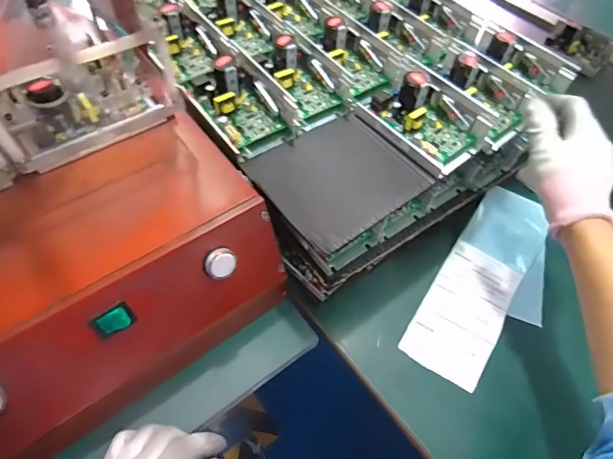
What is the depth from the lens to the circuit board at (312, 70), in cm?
48.6
